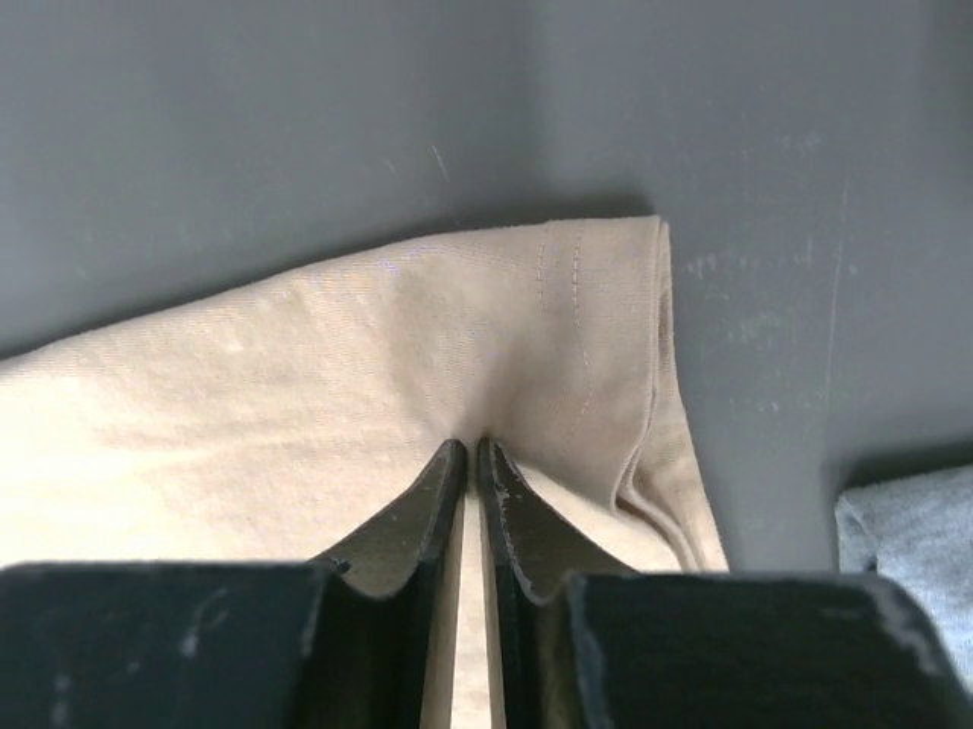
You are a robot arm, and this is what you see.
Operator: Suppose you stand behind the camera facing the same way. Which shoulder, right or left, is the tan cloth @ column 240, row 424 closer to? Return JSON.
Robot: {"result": "left"}
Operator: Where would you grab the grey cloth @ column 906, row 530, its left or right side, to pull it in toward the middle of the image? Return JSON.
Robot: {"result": "left"}
